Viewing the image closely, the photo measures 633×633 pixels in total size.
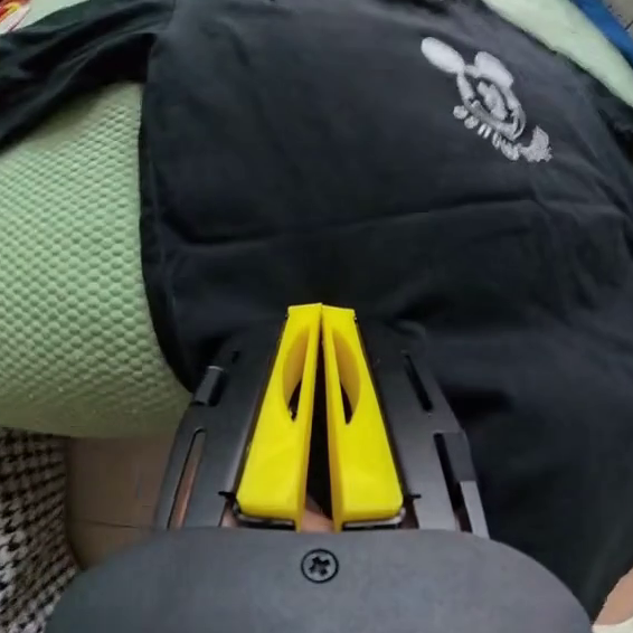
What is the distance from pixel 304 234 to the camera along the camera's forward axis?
19.9 centimetres

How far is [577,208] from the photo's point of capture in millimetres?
256

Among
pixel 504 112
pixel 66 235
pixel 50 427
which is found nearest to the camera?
pixel 66 235

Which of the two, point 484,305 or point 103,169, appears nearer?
point 103,169

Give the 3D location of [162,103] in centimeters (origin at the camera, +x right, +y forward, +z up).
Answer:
(-11.0, 17.9, 15.2)

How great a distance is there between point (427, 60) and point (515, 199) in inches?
6.95

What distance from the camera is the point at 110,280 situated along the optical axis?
6.66 inches

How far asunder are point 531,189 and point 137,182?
1.097 ft

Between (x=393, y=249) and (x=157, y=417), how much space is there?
20.5 centimetres

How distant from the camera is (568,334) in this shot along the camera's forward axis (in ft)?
0.74

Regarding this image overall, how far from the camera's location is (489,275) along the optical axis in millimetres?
222

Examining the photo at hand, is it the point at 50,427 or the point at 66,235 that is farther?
the point at 50,427

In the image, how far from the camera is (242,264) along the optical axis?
186 millimetres

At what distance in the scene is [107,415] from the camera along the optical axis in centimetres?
19.2

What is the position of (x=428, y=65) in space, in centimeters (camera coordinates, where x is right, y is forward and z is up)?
(11.5, 25.3, 26.2)

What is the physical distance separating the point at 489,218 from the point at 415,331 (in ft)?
0.39

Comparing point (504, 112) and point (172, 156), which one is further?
point (504, 112)

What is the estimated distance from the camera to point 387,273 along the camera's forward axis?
0.686ft

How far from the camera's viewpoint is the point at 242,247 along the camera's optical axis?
0.19 meters

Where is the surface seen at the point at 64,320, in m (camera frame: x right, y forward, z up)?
(-0.160, 0.161, -0.001)

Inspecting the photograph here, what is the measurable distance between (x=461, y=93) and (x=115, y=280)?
0.35m

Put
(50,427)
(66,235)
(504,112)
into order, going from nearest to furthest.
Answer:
1. (66,235)
2. (50,427)
3. (504,112)

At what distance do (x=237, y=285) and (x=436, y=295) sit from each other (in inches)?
5.39
